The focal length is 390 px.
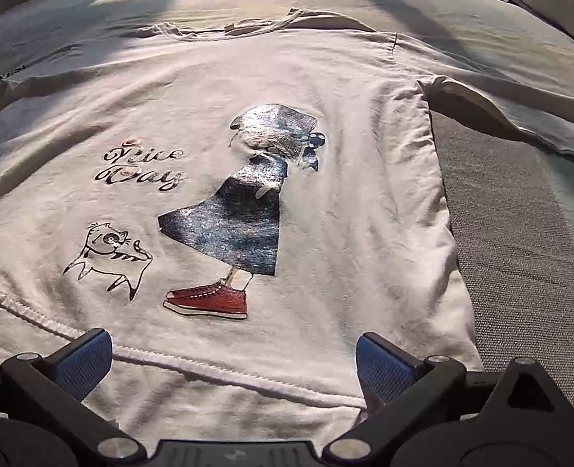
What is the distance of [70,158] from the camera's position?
26.9 cm

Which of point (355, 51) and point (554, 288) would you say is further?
point (355, 51)

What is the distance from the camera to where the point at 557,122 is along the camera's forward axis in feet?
0.989

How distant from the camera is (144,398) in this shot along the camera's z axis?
0.143 meters

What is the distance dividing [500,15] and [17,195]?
0.838 m

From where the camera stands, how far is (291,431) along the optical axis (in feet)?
0.440

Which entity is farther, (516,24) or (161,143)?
(516,24)

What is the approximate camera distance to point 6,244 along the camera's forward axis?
203mm

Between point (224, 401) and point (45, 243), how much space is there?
0.146 metres

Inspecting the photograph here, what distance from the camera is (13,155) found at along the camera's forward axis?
0.909 feet

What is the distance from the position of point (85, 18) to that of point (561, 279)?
0.853m

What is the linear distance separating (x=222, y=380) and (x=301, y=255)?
0.075 metres

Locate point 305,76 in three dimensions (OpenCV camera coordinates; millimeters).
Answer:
(20, -144, 344)

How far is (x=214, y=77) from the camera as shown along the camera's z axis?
35.5cm

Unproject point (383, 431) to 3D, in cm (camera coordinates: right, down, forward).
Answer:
(1.8, 3.5, 6.3)

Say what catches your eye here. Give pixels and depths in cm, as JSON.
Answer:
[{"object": "white T-shirt", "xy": [195, 91], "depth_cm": 33.8}]

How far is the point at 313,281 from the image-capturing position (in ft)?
0.610

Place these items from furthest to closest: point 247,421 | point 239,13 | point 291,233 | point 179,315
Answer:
point 239,13 → point 291,233 → point 179,315 → point 247,421
